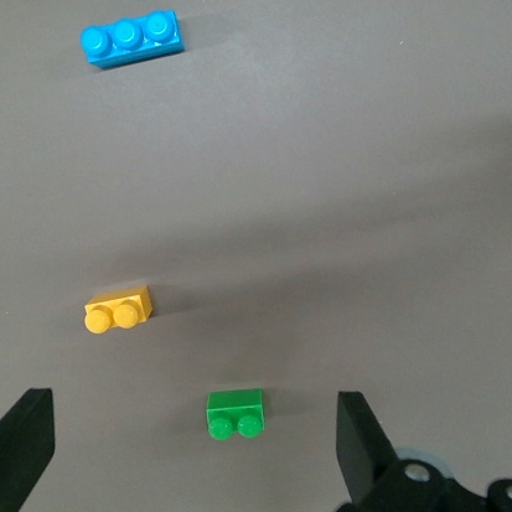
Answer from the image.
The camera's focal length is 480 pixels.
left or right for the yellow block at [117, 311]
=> left
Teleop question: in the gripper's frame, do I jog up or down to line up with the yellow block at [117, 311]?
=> down
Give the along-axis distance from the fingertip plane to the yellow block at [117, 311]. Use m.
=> about 0.332 meters
